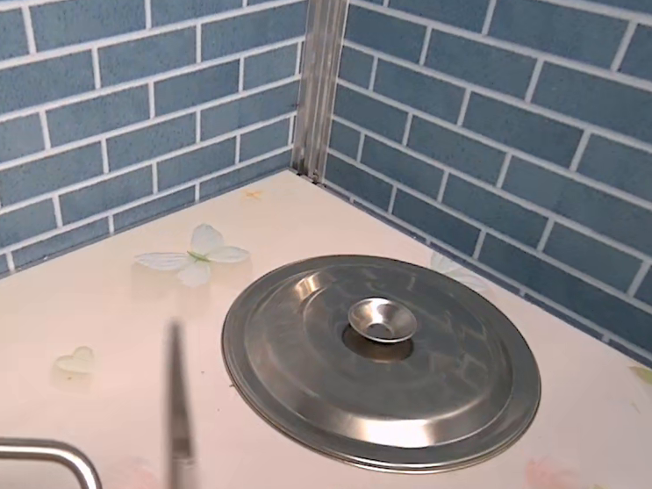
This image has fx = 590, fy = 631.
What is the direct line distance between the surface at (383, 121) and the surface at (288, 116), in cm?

The 3D distance between the surface at (383, 121) and the surface at (288, 116) comes to 12.2 cm.

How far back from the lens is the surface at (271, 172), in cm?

The distance from the camera to the surface at (271, 172) is 80.6 cm.

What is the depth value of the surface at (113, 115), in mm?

The range from the camera to the surface at (113, 115) is 602 mm.

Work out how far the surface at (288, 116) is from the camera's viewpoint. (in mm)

The distance between the lens and the surface at (288, 116) is 790 mm.

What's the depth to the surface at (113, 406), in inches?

The range from the camera to the surface at (113, 406) is 16.7 in.

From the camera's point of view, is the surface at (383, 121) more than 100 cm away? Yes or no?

no

